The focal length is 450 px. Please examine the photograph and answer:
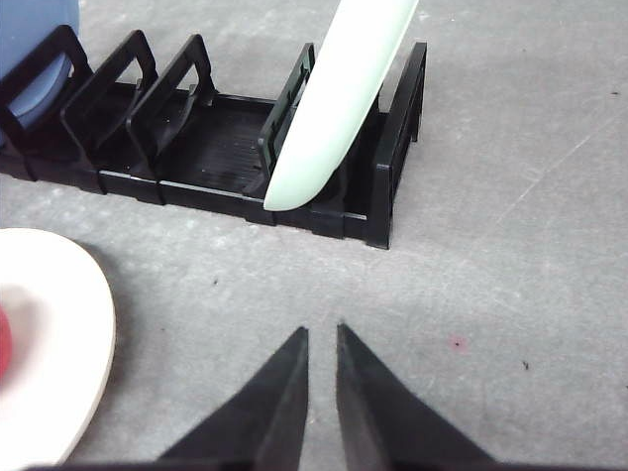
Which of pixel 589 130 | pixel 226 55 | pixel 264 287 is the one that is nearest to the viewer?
pixel 264 287

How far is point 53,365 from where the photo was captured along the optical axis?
0.28m

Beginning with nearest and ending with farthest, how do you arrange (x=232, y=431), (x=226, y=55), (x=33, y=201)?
(x=232, y=431), (x=33, y=201), (x=226, y=55)

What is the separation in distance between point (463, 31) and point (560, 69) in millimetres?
102

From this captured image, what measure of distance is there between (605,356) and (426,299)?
0.10 metres

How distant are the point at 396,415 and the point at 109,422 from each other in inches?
9.15

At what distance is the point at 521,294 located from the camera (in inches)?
10.70

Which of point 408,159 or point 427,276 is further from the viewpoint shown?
point 408,159

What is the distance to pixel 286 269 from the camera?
30.2 cm

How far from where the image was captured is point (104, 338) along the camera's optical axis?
268 millimetres

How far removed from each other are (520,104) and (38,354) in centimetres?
39.9

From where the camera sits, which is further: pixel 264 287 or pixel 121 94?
pixel 121 94

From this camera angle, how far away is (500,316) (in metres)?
0.27

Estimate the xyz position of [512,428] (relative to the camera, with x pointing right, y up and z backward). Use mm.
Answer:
(102, -99, -230)

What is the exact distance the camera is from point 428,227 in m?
0.31

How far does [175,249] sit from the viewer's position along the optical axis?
1.060 ft

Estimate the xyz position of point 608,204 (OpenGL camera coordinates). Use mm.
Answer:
(200, 21, -302)

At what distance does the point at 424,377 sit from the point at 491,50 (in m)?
0.32

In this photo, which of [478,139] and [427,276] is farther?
[478,139]

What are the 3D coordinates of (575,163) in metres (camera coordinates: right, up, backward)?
(0.191, 0.053, -0.326)

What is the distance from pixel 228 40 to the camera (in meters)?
0.48

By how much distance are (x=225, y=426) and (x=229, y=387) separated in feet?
0.64

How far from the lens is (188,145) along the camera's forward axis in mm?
376
